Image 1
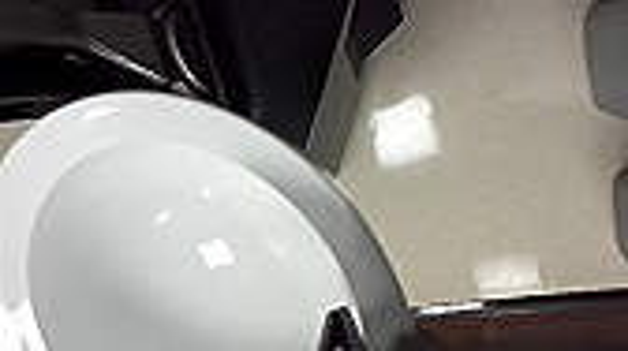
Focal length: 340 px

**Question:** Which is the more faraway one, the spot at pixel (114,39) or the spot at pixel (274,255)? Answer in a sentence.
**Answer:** Of the spot at pixel (114,39) and the spot at pixel (274,255), the more distant from the viewpoint is the spot at pixel (114,39).

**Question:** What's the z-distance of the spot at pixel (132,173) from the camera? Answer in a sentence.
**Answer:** The camera sees the spot at pixel (132,173) at a depth of 148 millimetres.

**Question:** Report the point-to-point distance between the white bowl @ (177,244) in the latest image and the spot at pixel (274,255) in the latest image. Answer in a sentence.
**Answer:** The distance of the white bowl @ (177,244) in the latest image from the spot at pixel (274,255) in the latest image is about 50 millimetres.

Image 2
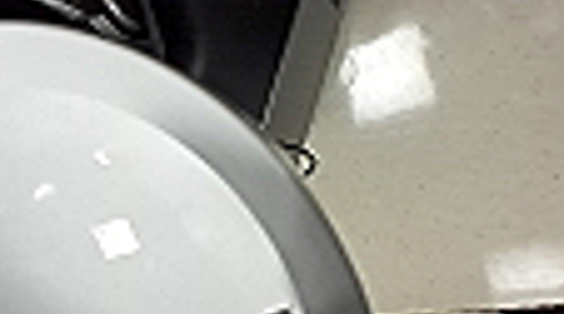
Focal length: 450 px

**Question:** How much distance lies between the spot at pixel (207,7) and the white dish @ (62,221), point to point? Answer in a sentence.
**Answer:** The direct distance between the spot at pixel (207,7) and the white dish @ (62,221) works out to 317 millimetres.

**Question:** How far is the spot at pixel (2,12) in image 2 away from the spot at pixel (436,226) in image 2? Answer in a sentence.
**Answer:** The Euclidean distance from the spot at pixel (2,12) in image 2 to the spot at pixel (436,226) in image 2 measures 690 millimetres.

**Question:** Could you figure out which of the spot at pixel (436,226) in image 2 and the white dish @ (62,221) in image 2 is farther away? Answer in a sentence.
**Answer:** Between the spot at pixel (436,226) in image 2 and the white dish @ (62,221) in image 2, the greater distance from the camera belongs to the spot at pixel (436,226) in image 2.

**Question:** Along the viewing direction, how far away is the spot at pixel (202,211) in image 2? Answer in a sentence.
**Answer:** The distance from the camera to the spot at pixel (202,211) in image 2 is 134 millimetres.

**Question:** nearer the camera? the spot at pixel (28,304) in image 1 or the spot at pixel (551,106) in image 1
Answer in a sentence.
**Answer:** Looking at the spot at pixel (28,304) in image 1 and the spot at pixel (551,106) in image 1, what sits nearer the lens is the spot at pixel (28,304) in image 1.

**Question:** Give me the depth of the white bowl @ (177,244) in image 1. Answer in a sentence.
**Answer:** The range from the camera to the white bowl @ (177,244) in image 1 is 162 millimetres.

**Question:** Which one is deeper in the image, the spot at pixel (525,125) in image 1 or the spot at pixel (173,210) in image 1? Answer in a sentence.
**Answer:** Depth comparison of the spot at pixel (173,210) in image 1 and the spot at pixel (525,125) in image 1: the farther is the spot at pixel (525,125) in image 1.

